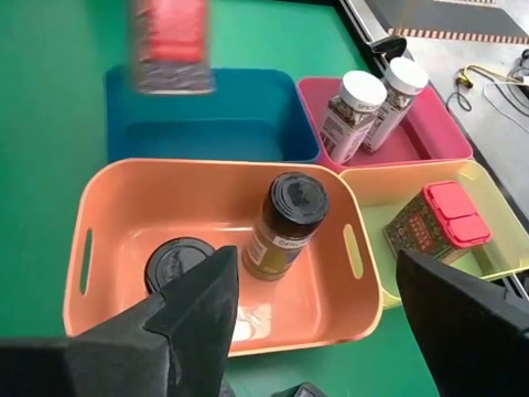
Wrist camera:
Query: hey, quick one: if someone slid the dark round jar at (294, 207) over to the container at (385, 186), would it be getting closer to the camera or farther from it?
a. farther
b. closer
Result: a
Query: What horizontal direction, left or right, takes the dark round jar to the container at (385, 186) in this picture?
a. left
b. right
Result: b
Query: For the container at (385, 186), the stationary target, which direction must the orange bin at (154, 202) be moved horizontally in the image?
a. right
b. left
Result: a
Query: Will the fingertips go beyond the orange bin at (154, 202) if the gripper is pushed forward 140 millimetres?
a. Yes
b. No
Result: b
